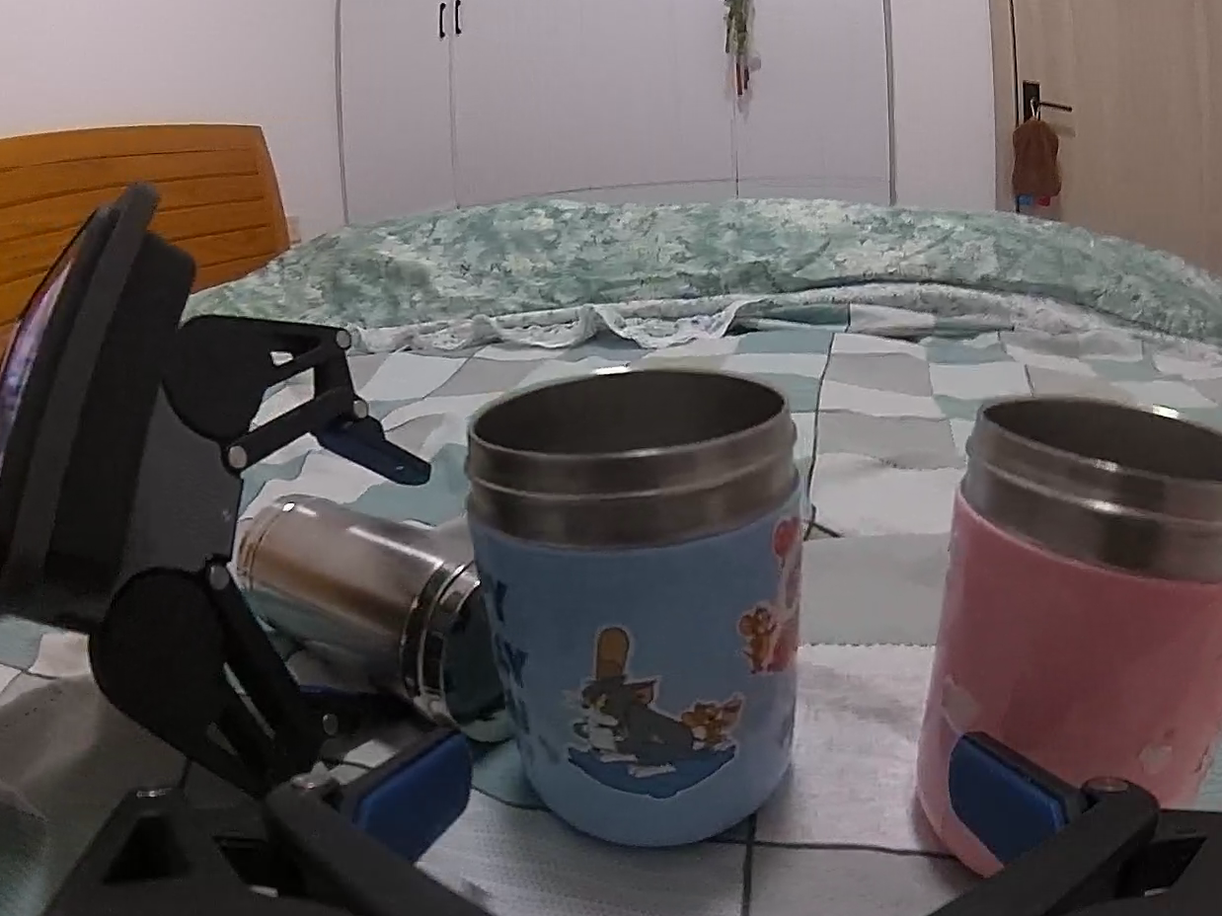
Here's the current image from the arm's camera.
**Could you tell me whether the blue cup at (652, 642) would fit into a gap 10 cm wide? Write 1 for yes and 0 for no.**
1

**Checking: how far is the pink cup at (1095, 642) from my camera right now?**
The depth is 13.3 cm.

**What's the distance from my viewpoint to the blue cup at (652, 642)?**
I'd say 15.6 cm.

**camera to the rumpled green quilt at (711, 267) distance pls**
It's 91.6 cm away.

**How far apart are the rumpled green quilt and the blue cup at (652, 642) in real space, point to point?**
Somewhere around 86.0 cm.

**please estimate depth for the steel cup at (354, 583)**
It's about 23.5 cm away.

